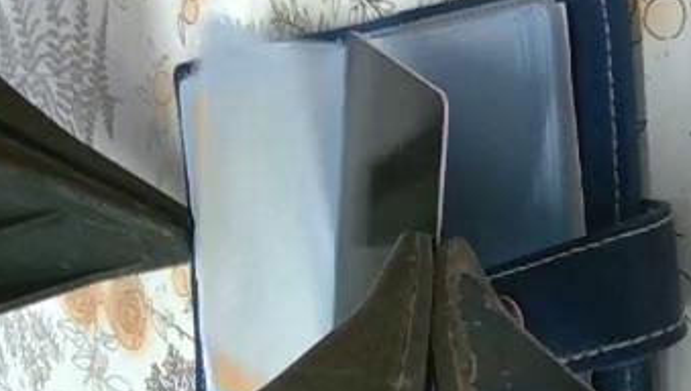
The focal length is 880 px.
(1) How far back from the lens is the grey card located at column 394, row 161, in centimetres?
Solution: 18.0 centimetres
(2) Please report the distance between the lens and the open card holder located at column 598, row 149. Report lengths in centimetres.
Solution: 15.5 centimetres
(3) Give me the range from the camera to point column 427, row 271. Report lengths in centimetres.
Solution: 12.1 centimetres
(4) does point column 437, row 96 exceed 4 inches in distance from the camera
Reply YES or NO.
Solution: YES
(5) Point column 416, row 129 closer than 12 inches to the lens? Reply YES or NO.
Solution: YES
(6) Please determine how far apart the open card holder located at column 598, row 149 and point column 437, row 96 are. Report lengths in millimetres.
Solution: 32 millimetres
